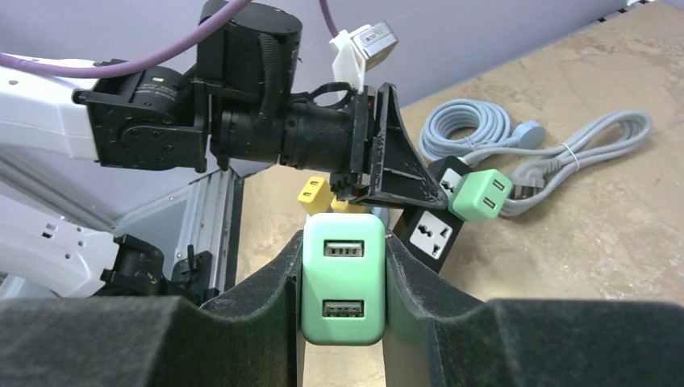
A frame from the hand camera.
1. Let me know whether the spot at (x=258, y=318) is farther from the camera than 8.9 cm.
nope
